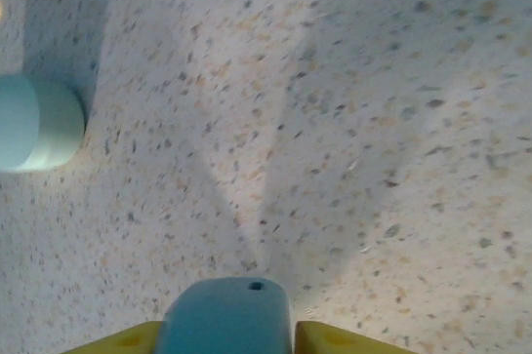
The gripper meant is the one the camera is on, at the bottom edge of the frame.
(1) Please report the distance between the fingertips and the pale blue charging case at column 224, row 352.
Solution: around 0.9 in
